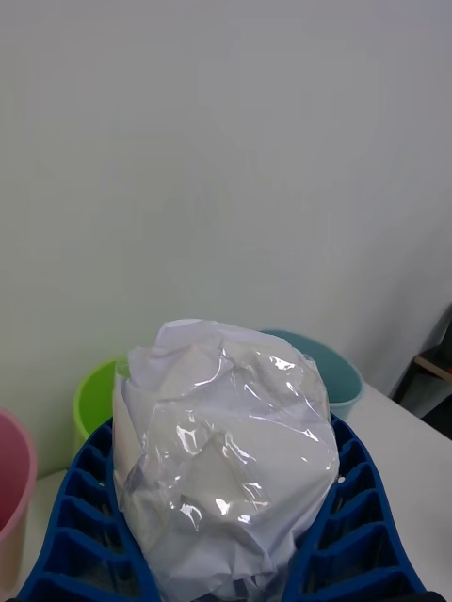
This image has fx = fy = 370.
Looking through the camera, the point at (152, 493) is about 86 millimetres away.
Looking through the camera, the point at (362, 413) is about 794 millimetres away.
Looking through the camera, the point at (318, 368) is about 534 millimetres away.
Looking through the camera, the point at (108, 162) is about 364 millimetres away.
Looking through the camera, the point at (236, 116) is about 437 millimetres away.
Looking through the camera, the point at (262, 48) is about 419 millimetres away.
